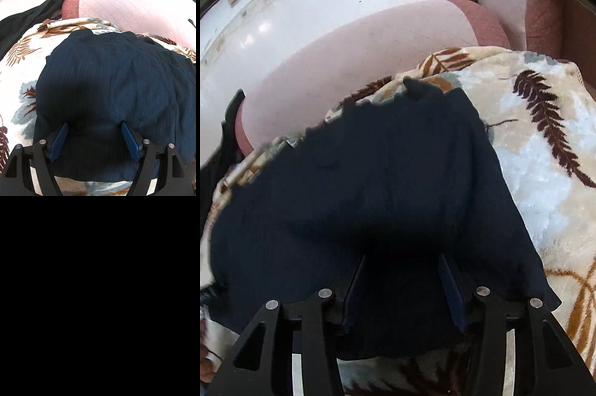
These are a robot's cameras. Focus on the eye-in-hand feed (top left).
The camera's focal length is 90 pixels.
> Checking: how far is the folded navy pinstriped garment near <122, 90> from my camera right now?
11.1 centimeters from the camera.
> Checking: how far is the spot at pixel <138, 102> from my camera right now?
11.0 centimeters from the camera.
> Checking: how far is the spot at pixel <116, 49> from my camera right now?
13.3 centimeters from the camera.
